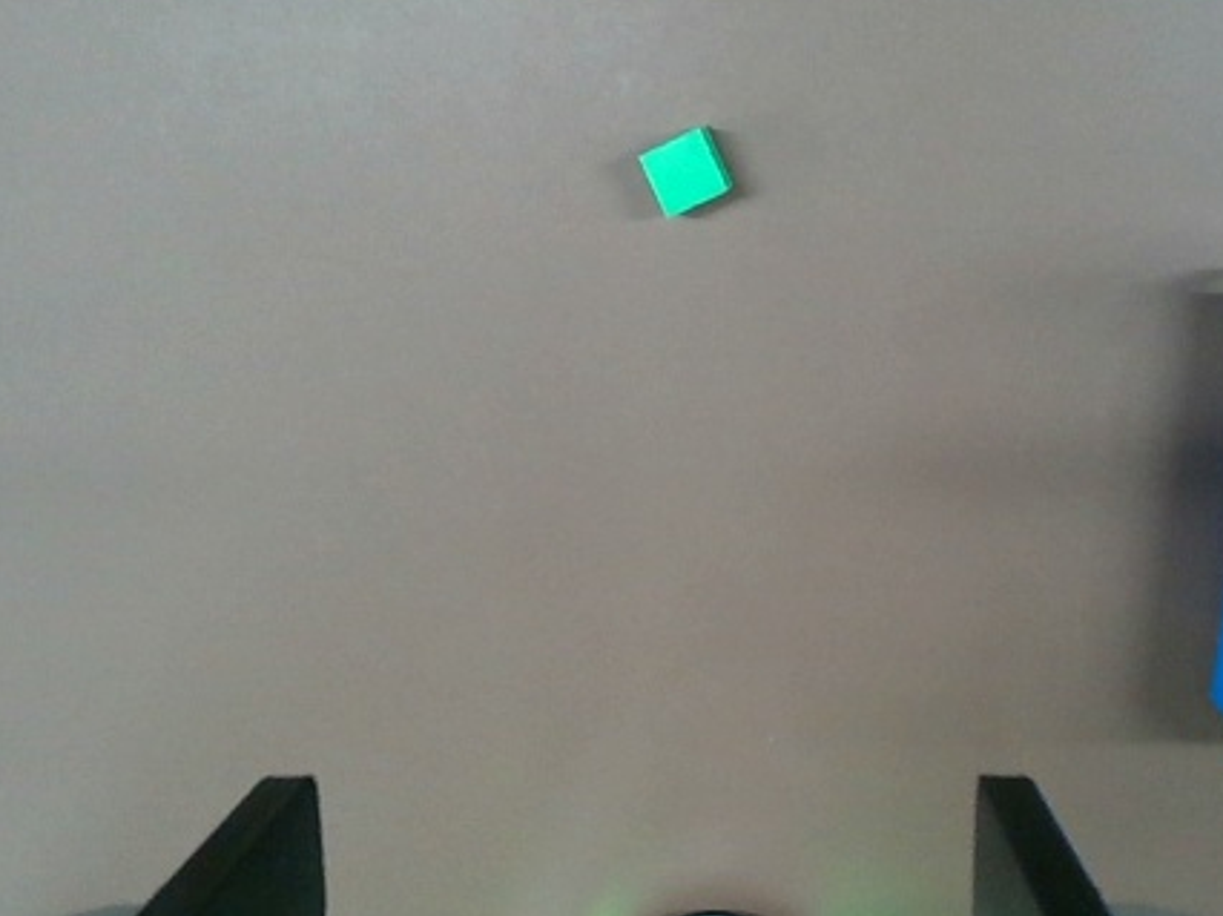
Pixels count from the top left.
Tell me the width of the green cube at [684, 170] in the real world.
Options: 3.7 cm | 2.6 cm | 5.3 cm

3.7 cm

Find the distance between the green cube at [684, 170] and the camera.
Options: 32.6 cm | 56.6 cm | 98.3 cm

56.6 cm

